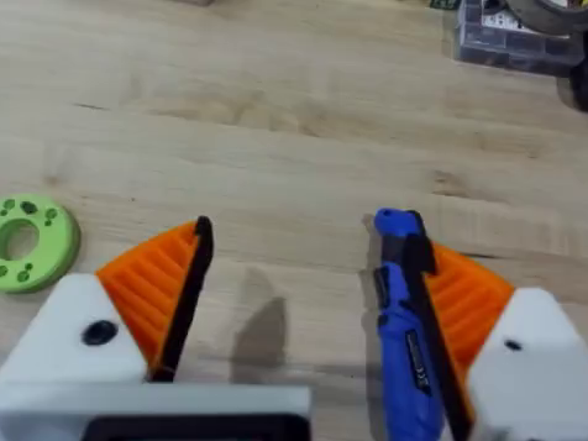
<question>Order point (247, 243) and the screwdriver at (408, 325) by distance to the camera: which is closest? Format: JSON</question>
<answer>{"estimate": "screwdriver at (408, 325)"}</answer>
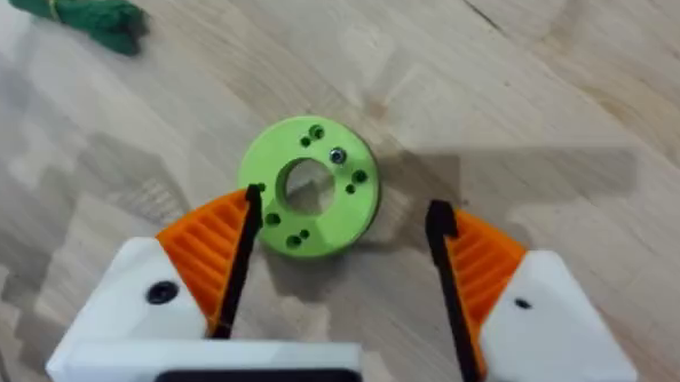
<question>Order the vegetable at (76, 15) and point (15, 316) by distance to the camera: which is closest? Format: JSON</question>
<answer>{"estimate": "vegetable at (76, 15)"}</answer>
